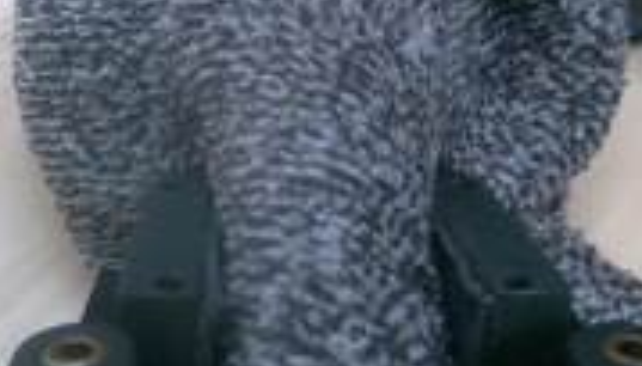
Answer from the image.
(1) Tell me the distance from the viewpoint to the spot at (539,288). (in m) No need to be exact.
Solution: 0.07 m
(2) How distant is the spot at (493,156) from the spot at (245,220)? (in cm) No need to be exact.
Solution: 4 cm
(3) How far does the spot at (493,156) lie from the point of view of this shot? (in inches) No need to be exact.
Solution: 4 in
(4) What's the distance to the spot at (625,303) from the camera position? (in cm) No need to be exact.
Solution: 10 cm
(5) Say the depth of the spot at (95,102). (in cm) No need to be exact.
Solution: 10 cm
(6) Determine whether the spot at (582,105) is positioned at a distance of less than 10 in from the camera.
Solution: yes
